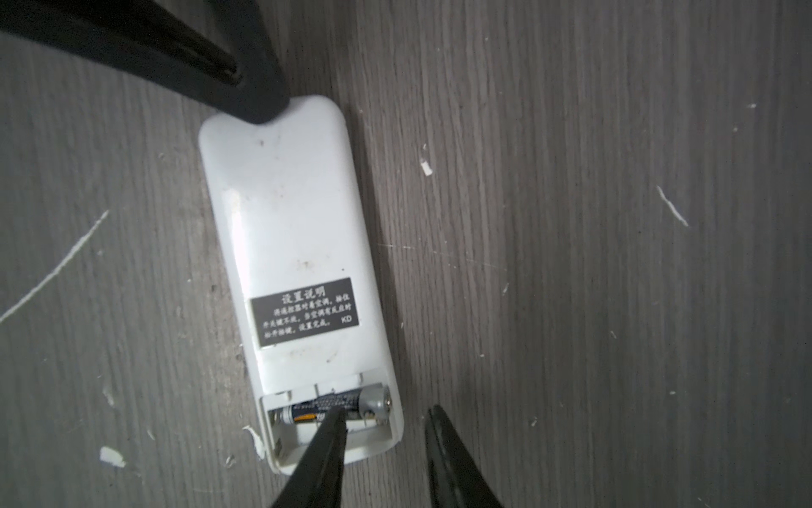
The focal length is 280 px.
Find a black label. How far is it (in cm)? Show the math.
Location: (300, 313)
Opposite edges: (255, 323), (354, 301)
Apparent span = √((354 - 255)² + (323 - 301)²) = 101 px
True span ≈ 3.7 cm
Depth = focal length · true span / apparent span = 280 · 3.7 / 101 = 10.3 cm
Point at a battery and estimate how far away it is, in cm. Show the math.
Location: (368, 403)
Opposite edges: (286, 406), (391, 402)
Apparent span = √((391 - 286)² + (406 - 402)²) = 105 px
True span ≈ 4.0 cm
Depth = focal length · true span / apparent span = 280 · 4.0 / 105 = 10.7 cm
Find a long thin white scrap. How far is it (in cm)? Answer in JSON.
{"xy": [83, 240], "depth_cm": 11.6}
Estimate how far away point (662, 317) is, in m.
0.135
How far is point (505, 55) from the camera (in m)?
0.122
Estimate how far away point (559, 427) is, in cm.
13.5
